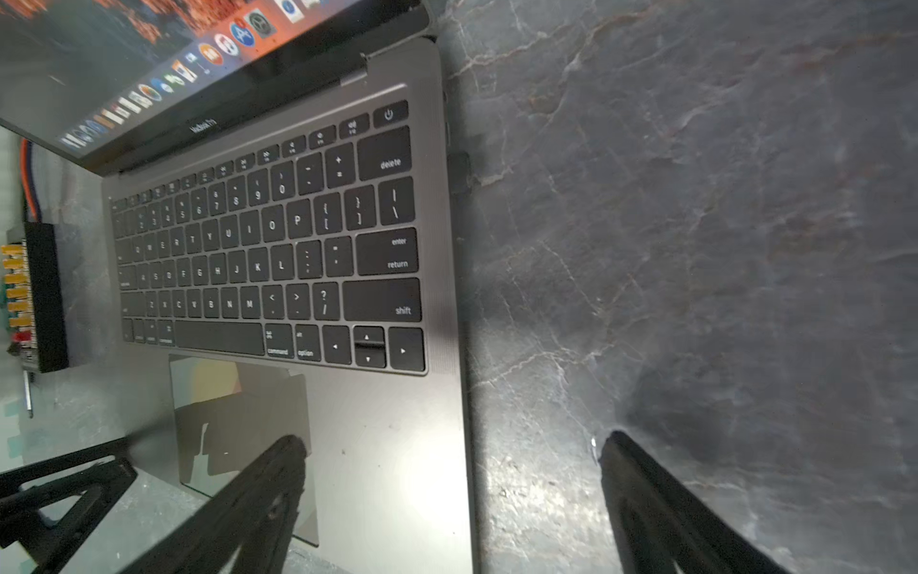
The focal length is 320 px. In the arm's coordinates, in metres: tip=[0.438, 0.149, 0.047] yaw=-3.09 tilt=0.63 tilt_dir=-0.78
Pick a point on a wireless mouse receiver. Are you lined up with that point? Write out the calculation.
Wireless mouse receiver: at (460, 172)
Going straight down, the gripper lands at: (491, 416)
Error right in the picture ≈ -0.012 m
Error up in the picture ≈ 0.089 m
Picture right, in the arm's axes = (cos(yaw), sin(yaw)) = (cos(-3.09), sin(-3.09)) = (-0.999, -0.052)
Picture up, in the arm's axes = (-sin(yaw), cos(yaw)) = (0.052, -0.999)
Move = error right × picture right + error up × picture up = -0.012 × (-0.999, -0.052) + 0.089 × (0.052, -0.999) = (0.017, -0.088) m
Target = tip + move = (0.438, 0.149) + (0.017, -0.088) = (0.455, 0.061) m
Distance to move = √(0.017² + (-0.088)²) = 0.090 m
Lined up (within 0.02 m)? 0.090 ≥ 0.02, so no
